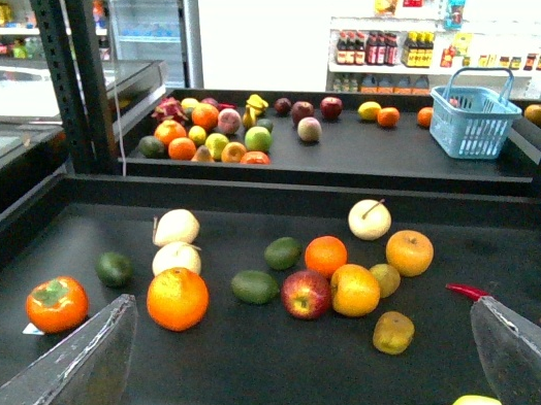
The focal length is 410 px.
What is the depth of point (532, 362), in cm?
8.0
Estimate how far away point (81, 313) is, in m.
0.65
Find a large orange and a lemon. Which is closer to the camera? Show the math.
Large orange: pixel (177, 301), depth ≈ 63.2 cm
Lemon: pixel (369, 110), depth ≈ 176.9 cm
Depths: 63.2 < 176.9
Closer to the camera: large orange
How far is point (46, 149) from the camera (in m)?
1.03
